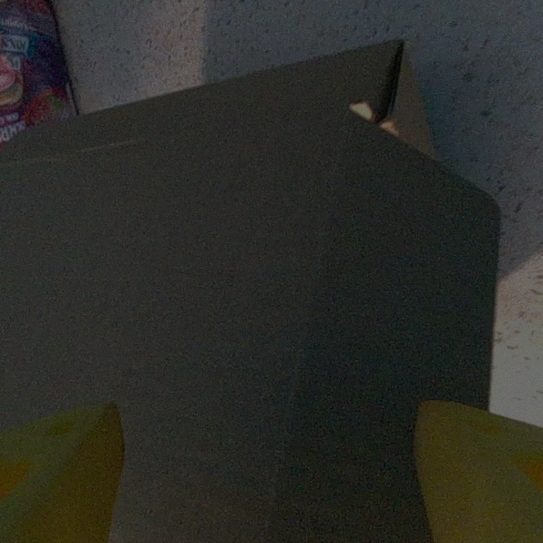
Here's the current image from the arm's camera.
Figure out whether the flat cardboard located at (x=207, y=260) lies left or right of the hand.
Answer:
left
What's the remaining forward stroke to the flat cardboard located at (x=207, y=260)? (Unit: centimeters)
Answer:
4.4
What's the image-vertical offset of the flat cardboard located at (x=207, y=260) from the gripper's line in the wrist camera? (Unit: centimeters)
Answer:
up by 1.1
